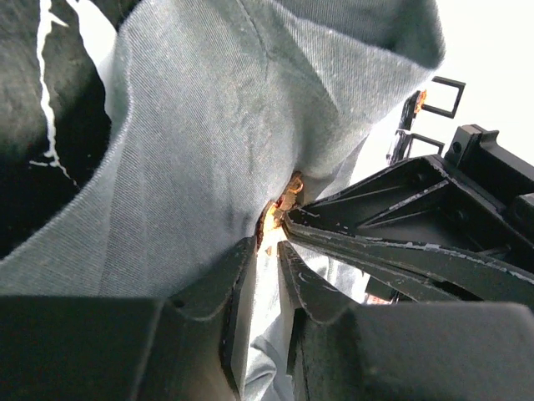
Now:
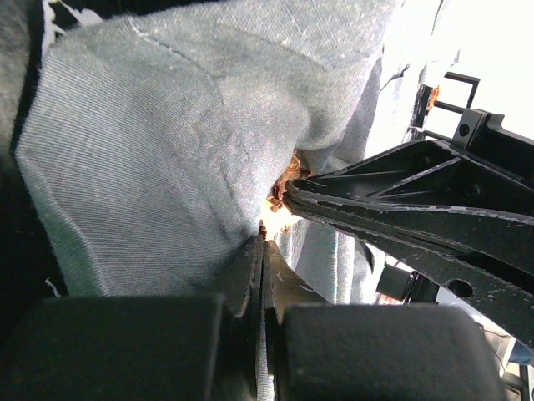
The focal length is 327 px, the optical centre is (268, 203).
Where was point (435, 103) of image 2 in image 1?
[422, 106]
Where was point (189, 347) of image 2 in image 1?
on the gripper
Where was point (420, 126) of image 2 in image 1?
[408, 129]
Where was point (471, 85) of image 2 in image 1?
[457, 89]
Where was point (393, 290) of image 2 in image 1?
[381, 292]
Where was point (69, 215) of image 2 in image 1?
moved
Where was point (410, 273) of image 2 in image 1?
hidden
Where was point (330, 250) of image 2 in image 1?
hidden
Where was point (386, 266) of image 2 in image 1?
hidden
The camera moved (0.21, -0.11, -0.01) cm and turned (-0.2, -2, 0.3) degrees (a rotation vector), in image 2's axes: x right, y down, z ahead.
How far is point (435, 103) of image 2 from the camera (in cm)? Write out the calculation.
Same point in image 1: (422, 106)
Lens distortion: small
Without the rotation = (422, 106) rotated by (0.2, 2, -0.3) degrees = (436, 102)
Disparity in x = 436 - 435 = 1 px, too small to triangulate
Estimated depth: about 59.6 cm
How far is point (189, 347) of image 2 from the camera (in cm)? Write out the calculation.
Same point in image 1: it moves with the camera, so can't triangulate
Estimated depth: about 3.1 cm
